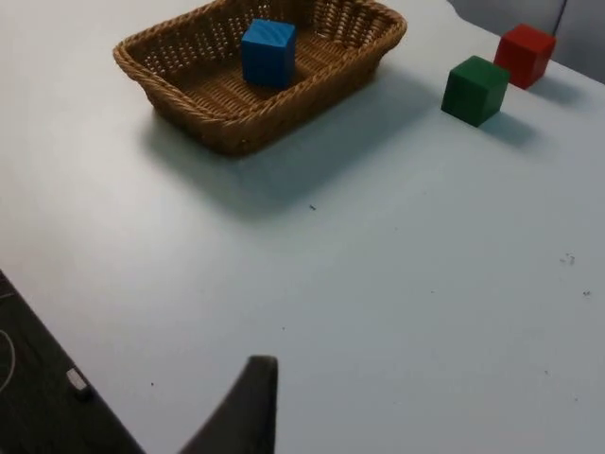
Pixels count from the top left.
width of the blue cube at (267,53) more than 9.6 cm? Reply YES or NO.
NO
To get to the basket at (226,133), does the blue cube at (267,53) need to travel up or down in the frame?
Down
